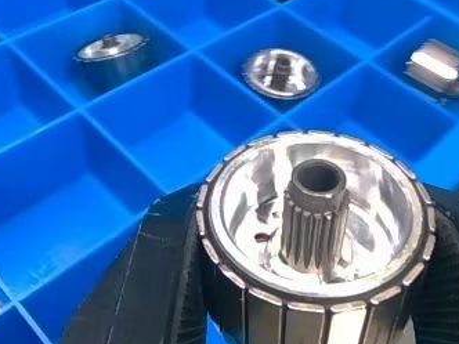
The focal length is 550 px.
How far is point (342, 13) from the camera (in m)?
0.302
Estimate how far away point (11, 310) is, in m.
0.157
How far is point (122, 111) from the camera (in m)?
0.229
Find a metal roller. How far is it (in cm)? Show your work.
Pixel: (310, 250)
Endpoints: (203, 256), (429, 256)
Size in pixels = 429 − 203 = 226 px
Actual size ≈ 3.1 cm
Distance = focal length × actual size ÷ size in pixels = 550 × 3.1 ÷ 226 = 7.5 cm
